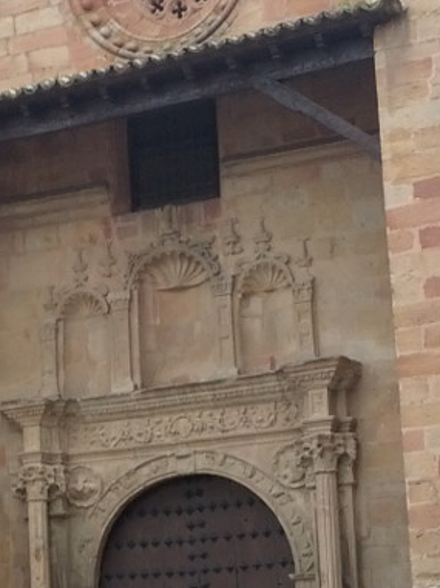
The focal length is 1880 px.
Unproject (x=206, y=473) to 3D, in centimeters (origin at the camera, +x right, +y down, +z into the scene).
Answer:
(-10, 123, 1287)

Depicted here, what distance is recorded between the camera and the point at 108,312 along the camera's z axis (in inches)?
525

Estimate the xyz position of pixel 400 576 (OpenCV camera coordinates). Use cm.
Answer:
(117, 183, 1218)

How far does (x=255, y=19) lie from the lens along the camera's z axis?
13.0 meters

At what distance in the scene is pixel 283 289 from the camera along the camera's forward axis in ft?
42.2

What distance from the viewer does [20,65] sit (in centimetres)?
1370

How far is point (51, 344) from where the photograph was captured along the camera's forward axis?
44.2ft

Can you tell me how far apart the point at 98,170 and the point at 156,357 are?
1.46 metres

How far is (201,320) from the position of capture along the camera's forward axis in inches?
517

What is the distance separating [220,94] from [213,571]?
324 centimetres

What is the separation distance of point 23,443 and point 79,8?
3.17 metres

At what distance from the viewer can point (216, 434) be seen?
12.9 metres

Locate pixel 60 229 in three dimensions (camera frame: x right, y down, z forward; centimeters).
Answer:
(-116, -47, 1364)

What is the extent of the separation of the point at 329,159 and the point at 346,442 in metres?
1.94

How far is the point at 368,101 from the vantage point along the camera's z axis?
12.7 metres

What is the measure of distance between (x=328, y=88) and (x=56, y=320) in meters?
2.58

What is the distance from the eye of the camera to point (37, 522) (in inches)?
518

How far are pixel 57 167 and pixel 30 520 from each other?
258 cm
